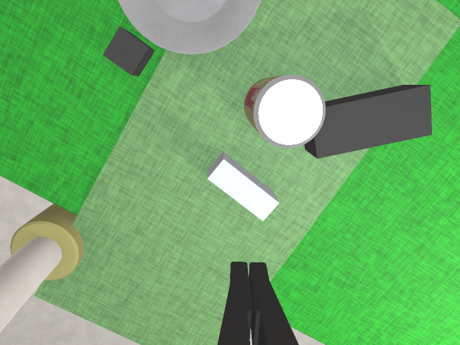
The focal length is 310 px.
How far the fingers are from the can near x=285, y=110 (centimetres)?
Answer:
roughly 18.6 centimetres
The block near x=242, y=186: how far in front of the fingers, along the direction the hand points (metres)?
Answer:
roughly 0.249 metres
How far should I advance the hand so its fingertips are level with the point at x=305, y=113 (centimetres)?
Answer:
roughly 17.5 centimetres
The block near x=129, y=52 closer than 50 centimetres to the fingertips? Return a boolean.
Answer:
true
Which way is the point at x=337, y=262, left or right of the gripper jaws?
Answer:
right
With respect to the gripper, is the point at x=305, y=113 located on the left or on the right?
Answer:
right
